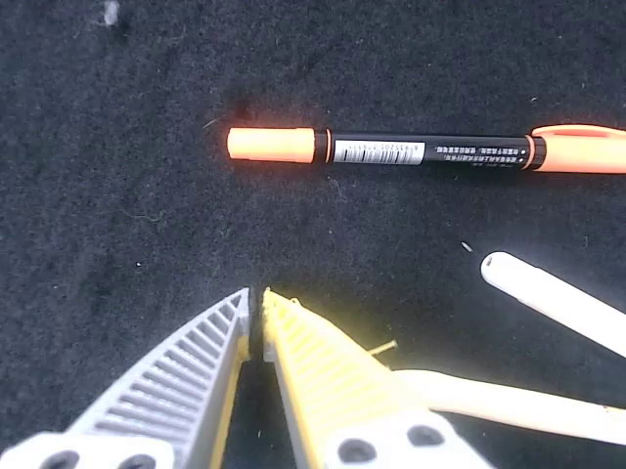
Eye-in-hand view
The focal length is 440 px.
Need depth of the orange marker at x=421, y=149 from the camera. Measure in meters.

Looks like 0.152 meters.

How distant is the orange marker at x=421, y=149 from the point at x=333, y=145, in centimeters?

About 3.0 centimeters apart.

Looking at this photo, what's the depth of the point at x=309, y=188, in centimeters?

I'd estimate 15.5 centimeters.

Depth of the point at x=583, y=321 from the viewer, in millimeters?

Somewhere near 147 millimeters.

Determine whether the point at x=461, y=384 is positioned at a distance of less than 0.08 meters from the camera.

Nope

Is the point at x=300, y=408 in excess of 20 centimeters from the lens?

Nope

